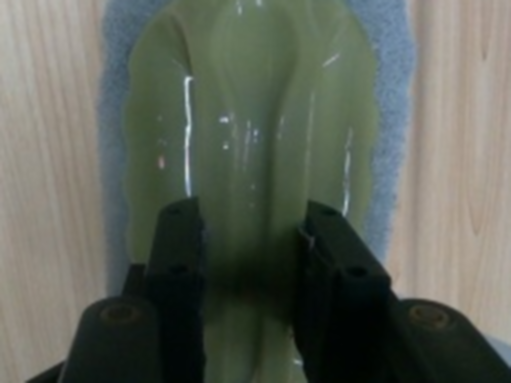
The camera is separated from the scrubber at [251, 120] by 94 millimeters.
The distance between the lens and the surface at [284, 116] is 94 millimeters.
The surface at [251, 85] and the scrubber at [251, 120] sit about 7 millimeters from each other.
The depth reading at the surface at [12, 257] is 174 millimeters.
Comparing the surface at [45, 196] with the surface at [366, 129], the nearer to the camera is the surface at [366, 129].
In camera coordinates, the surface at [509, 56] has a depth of 282 millimeters.
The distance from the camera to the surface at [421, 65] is 254 millimeters.
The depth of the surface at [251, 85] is 94 millimeters.
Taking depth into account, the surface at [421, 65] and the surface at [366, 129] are 154 millimeters apart.
